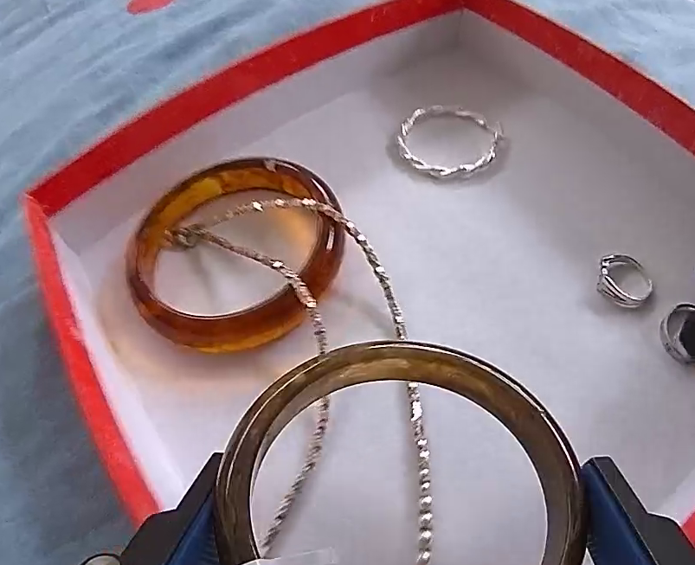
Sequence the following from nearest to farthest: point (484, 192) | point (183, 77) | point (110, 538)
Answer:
point (110, 538), point (484, 192), point (183, 77)

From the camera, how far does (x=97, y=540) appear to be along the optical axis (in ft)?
0.419

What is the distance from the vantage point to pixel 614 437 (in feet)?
0.432

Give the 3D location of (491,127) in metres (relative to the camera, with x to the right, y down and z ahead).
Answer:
(0.057, -0.063, 0.203)

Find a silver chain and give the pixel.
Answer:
[424,502]

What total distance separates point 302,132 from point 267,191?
3.4 centimetres

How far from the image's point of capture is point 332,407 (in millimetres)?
148

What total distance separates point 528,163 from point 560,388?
3.61 inches

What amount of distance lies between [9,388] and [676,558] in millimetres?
196

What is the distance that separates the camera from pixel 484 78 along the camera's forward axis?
8.70 inches

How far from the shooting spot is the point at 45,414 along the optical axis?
152mm

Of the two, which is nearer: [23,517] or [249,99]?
[23,517]

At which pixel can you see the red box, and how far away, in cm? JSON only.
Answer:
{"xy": [260, 65], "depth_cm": 19.2}

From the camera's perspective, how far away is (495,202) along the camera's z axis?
184 millimetres

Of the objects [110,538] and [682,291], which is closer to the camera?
[110,538]

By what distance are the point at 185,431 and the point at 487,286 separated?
0.339 feet

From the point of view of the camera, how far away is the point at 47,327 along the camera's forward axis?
0.562ft

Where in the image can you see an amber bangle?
(206, 330)

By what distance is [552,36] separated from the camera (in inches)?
7.35

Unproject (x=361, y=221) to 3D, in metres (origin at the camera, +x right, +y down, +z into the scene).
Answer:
(0.005, -0.021, 0.185)
